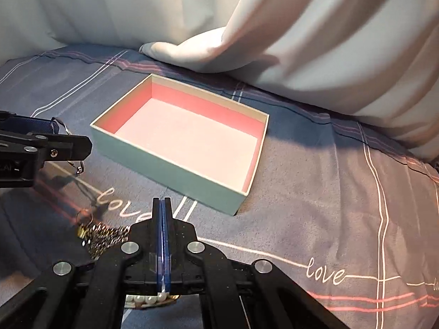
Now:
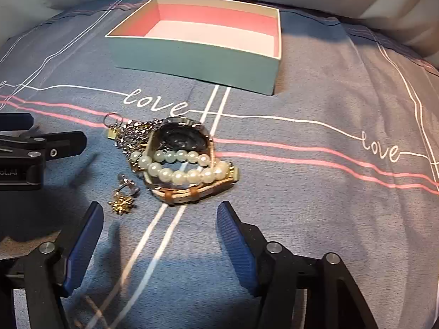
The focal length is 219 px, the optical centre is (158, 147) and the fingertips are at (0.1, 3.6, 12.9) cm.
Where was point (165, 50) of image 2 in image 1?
[142, 159]
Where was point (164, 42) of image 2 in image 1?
[142, 153]
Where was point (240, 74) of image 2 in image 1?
[207, 195]
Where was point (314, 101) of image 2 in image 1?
[271, 230]
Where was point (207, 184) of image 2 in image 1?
[149, 303]
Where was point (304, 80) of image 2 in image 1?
[270, 200]
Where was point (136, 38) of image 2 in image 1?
[118, 138]
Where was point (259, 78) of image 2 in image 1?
[224, 202]
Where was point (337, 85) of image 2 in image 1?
[302, 209]
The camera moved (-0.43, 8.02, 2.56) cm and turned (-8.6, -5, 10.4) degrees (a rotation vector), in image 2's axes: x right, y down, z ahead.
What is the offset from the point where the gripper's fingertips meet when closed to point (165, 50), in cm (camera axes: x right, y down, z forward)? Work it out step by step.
Match in image 1: (142, 159)
Lens distortion: too large to triangulate
Depth ≈ 21.6 cm
Right of the camera ≈ 0.7 cm
Down from the camera ≈ -10.4 cm
From the fingertips = (right, down, depth) - fingertips = (0.7, -10.4, 21.6) - (0.1, 3.6, 12.9) = (0.6, -14.0, 8.7) cm
Is that point where the fingertips would close? no
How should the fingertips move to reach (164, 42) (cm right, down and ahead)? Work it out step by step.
Match in image 1: (142, 153)
Lens distortion: too large to triangulate
Depth ≈ 20.8 cm
Right of the camera ≈ 0.6 cm
Down from the camera ≈ -10.9 cm
From the fingertips = (right, down, depth) - fingertips = (0.6, -10.9, 20.8) - (0.1, 3.6, 12.9) = (0.5, -14.5, 7.9) cm
Is that point where the fingertips would close? no
